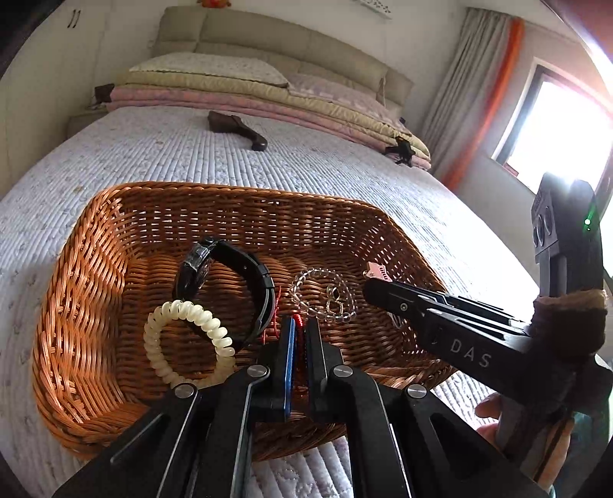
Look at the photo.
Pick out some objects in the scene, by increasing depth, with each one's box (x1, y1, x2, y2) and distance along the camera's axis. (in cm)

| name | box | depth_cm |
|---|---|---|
| cream spiral hair tie | [143, 300, 235, 389] | 10.8 |
| black wristwatch | [173, 237, 275, 351] | 12.1 |
| brown wicker basket | [33, 182, 454, 460] | 16.1 |
| clear bead bracelet | [289, 268, 357, 323] | 19.4 |

